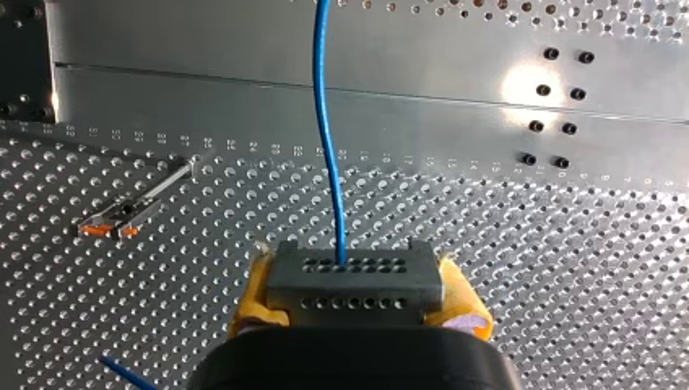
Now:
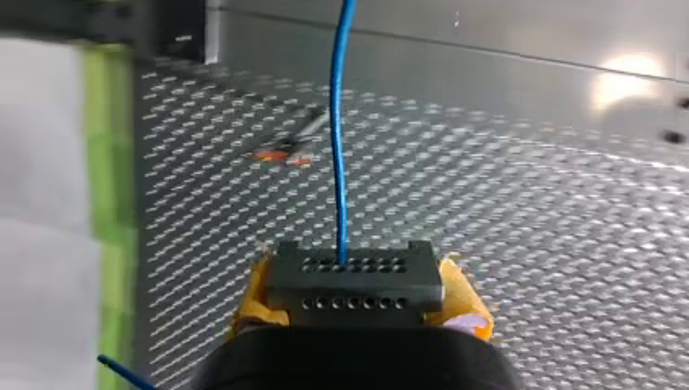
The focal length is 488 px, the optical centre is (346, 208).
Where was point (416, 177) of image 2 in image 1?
[294, 220]
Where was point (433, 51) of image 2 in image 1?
[290, 94]
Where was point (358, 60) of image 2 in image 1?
[216, 108]
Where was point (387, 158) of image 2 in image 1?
[261, 203]
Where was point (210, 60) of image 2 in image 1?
[58, 120]
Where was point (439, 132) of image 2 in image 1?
[309, 173]
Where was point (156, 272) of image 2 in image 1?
[30, 347]
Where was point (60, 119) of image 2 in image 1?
out of view
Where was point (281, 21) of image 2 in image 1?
[129, 74]
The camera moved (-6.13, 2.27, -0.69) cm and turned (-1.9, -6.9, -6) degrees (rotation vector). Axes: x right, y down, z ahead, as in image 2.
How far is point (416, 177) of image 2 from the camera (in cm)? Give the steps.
In image 1: (294, 220)
Lens distortion: small
Without the rotation = (294, 220) rotated by (1.9, 6.9, 6) degrees = (353, 201)
Parallax in x = 353 - 416 = -63 px
Pixels from centre = 353 - 346 = 7 px
Depth = (focal length * move right - pixels from centre * move ahead) / parallax = (488 * (-6.13) - 7 * (-0.69)) / (-63) = (-2991.44 - (-4.83)) / (-63) = -2986.61 / (-63) = 47.4 cm
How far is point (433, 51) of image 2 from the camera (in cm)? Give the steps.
In image 1: (290, 94)
Lens distortion: small
Without the rotation = (290, 94) rotated by (1.9, 6.9, 6) degrees = (362, 75)
Parallax in x = 362 - 433 = -71 px
Pixels from centre = 362 - 346 = 16 px
Depth = (focal length * move right - pixels from centre * move ahead) / parallax = (488 * (-6.13) - 16 * (-0.69)) / (-71) = (-2991.44 - (-11.04)) / (-71) = -2980.4 / (-71) = 42.0 cm
